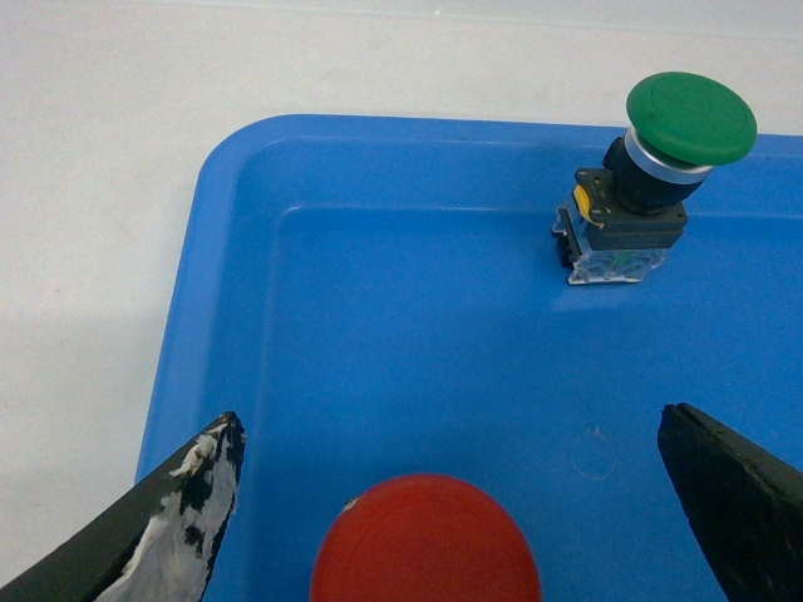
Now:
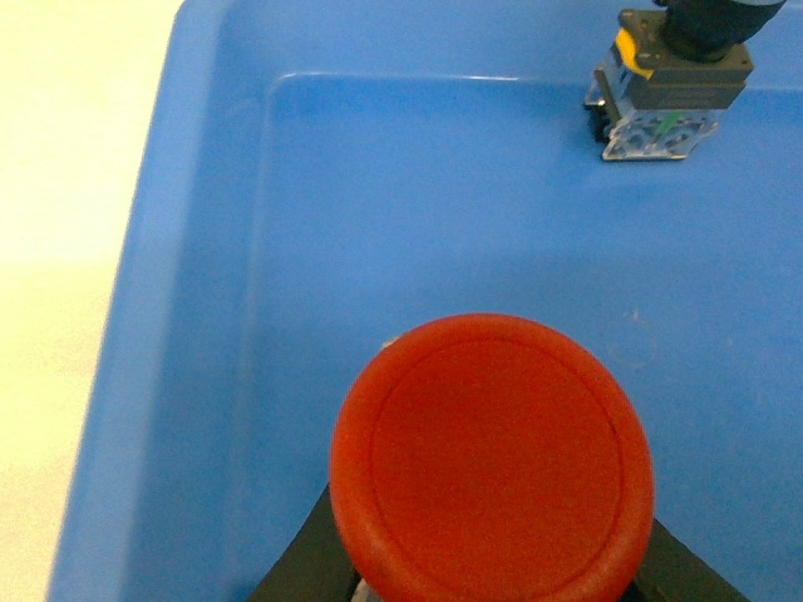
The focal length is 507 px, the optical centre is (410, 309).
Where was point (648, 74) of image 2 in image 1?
[600, 225]
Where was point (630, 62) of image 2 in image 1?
[585, 214]
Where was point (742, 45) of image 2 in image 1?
[676, 205]
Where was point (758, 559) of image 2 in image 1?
out of view
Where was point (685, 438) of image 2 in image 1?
[641, 546]
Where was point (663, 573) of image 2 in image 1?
on the gripper
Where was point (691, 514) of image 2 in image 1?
out of view
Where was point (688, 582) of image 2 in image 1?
on the gripper
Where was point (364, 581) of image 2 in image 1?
on the gripper
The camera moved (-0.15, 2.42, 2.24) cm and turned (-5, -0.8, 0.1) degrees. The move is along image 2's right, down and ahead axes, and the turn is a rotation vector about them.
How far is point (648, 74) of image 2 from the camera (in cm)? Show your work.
Same point in image 1: (600, 225)
Lens distortion: small
Without the rotation = (600, 225) rotated by (5, 0.8, -0.1) degrees = (612, 178)
Shift in y = 178 - 74 = 104 px
Pixels from centre = 178 - 309 = -131 px
Depth = (focal length · move down - pixels from centre · move ahead) / shift = (507 · 2.42 - (-131) · 2.24) / 104 = (1226.94 - (-293.44)) / 104 = 1520.38 / 104 = 14.6 cm
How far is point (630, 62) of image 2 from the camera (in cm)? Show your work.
Same point in image 1: (585, 214)
Lens distortion: small
Without the rotation = (585, 214) rotated by (5, 0.8, -0.1) degrees = (596, 166)
Shift in y = 166 - 62 = 104 px
Pixels from centre = 166 - 309 = -143 px
Depth = (focal length · move down - pixels from centre · move ahead) / shift = (507 · 2.42 - (-143) · 2.24) / 104 = (1226.94 - (-320.32)) / 104 = 1547.26 / 104 = 14.9 cm
